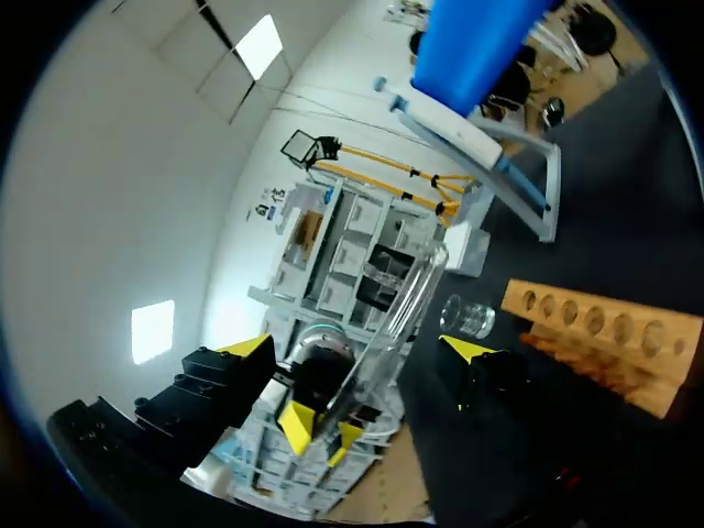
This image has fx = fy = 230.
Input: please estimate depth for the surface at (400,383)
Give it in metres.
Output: approx. 0.647 metres
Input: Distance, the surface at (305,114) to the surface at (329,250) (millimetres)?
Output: approx. 1654 millimetres
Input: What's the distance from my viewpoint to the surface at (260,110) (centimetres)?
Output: approx. 213.7 centimetres
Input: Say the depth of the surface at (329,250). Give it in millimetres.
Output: approx. 2277 millimetres
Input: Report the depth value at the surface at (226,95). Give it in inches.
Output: approx. 58.9 inches
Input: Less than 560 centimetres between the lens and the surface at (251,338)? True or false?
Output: true
